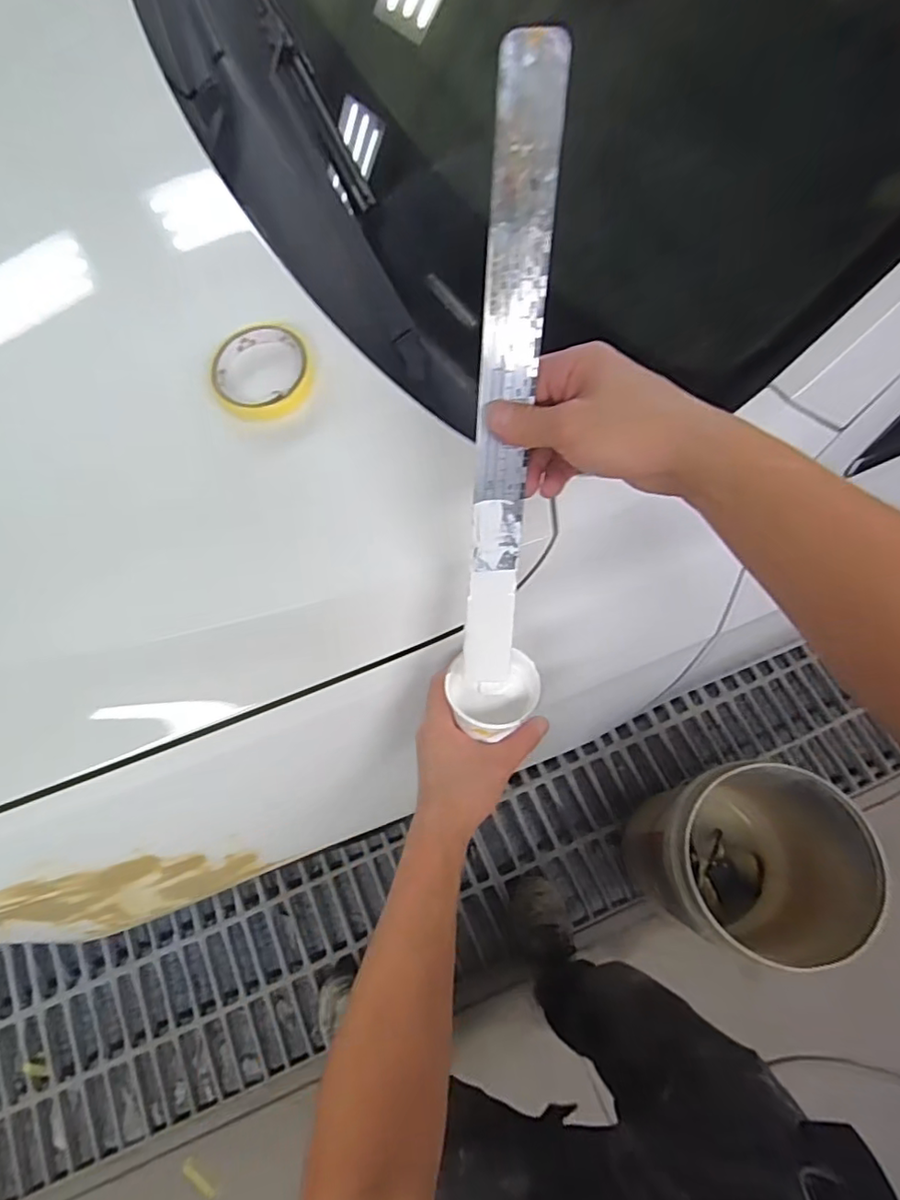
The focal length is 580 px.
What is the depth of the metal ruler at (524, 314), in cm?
34.4
